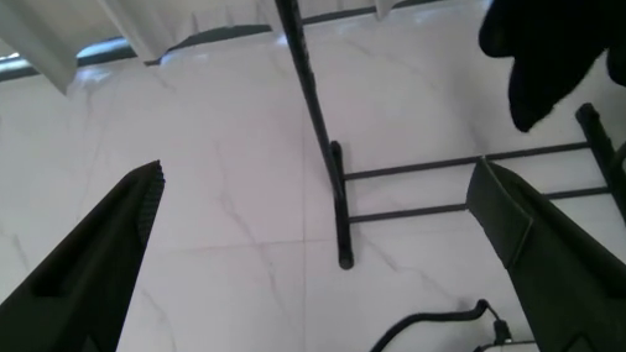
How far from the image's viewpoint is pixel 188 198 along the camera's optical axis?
1.29 m

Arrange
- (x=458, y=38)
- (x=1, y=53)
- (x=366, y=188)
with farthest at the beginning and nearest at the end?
(x=1, y=53) → (x=458, y=38) → (x=366, y=188)

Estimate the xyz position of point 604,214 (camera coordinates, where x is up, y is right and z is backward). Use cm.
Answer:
(-9.7, 73.2, -106.3)

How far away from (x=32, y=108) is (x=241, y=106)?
95.2cm

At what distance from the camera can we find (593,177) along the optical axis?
1.11 m

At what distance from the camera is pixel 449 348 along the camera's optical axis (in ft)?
3.15

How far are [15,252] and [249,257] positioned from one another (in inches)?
32.82

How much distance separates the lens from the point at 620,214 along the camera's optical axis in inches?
41.63

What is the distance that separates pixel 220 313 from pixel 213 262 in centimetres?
15.1

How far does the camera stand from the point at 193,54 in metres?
1.63

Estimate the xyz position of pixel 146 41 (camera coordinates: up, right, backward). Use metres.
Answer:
(0.533, -0.657, -1.556)

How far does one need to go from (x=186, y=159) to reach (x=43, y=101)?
800 mm

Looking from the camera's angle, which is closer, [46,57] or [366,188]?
[366,188]

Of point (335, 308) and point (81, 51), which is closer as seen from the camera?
point (335, 308)

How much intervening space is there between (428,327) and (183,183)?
856 millimetres

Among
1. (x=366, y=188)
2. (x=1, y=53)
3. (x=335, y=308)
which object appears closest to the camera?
(x=335, y=308)

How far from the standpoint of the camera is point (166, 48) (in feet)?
5.34

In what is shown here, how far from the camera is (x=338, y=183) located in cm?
108.8

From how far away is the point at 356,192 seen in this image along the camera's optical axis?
3.947ft

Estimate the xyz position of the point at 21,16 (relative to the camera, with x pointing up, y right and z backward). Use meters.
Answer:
(0.605, -1.101, -1.449)

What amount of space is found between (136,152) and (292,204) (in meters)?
0.63

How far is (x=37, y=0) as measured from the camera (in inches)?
57.17

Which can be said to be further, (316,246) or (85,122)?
(85,122)
